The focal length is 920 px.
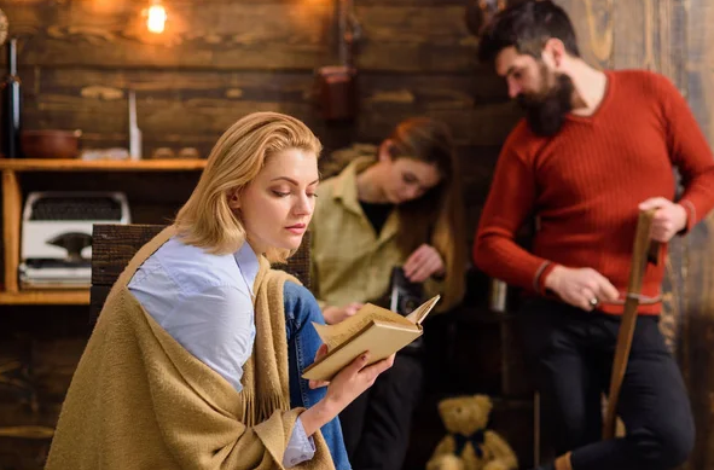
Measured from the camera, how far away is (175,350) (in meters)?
1.46

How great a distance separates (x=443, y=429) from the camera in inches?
134

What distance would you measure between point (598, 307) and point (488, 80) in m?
1.26

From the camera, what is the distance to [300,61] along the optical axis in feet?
11.9

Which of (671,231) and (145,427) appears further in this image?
(671,231)

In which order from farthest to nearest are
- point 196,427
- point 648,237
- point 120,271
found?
point 648,237, point 120,271, point 196,427

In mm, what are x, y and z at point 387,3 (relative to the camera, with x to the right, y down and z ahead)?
(118, -903, 3592)

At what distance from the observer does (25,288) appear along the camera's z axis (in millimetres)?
3327

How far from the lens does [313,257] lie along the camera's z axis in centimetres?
310

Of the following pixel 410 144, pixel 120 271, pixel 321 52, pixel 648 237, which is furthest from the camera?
pixel 321 52

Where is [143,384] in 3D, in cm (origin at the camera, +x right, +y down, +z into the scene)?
(-35, 24, 150)

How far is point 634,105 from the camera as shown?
2.78 meters

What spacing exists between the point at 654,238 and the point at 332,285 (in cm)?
105

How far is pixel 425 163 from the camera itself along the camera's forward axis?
3.06 meters

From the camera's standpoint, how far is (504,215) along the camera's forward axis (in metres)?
2.88

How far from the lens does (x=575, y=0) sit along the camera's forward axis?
10.1 ft

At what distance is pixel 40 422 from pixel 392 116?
181 centimetres

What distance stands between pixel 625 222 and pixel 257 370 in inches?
59.0

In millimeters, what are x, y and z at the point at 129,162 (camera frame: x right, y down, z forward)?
(-822, -262, 3336)

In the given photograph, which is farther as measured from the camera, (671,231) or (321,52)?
(321,52)

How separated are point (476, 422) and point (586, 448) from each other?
0.64 meters

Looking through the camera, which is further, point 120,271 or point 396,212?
point 396,212

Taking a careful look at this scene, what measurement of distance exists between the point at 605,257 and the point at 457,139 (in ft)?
3.50
